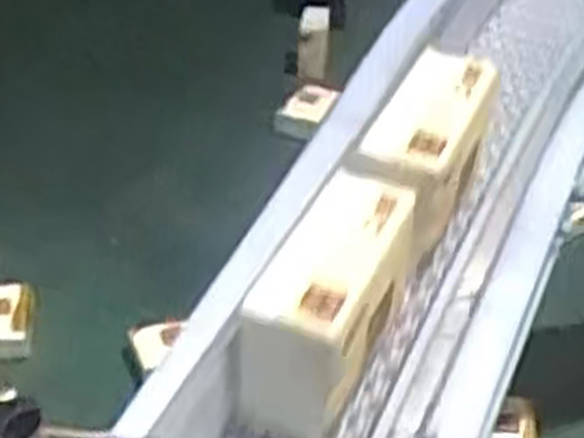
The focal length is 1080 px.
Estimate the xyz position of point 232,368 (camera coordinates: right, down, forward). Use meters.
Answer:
(-0.031, 0.076, 0.547)

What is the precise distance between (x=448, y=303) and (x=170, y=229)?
1348mm

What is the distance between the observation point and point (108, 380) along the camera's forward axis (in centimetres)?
185.2

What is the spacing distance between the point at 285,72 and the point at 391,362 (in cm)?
165.6

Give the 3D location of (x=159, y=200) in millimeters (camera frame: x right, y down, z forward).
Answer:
(-224, -30, 1834)

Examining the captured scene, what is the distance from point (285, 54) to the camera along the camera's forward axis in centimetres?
217.7

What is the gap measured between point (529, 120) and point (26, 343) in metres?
1.059

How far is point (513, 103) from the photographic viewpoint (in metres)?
0.831

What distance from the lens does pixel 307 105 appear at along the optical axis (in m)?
2.088

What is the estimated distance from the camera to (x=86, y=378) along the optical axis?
1836mm

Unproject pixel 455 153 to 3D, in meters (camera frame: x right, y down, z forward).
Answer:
(0.092, -0.037, 0.612)

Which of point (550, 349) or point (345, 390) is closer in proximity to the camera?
point (345, 390)

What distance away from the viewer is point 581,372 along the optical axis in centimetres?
190.2

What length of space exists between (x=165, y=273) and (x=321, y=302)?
154.2cm

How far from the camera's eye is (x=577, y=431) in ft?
5.253

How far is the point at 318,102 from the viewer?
2.097m

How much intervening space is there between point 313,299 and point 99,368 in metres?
1.391

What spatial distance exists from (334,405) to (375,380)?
0.173ft

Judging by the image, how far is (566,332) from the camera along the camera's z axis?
1.915m
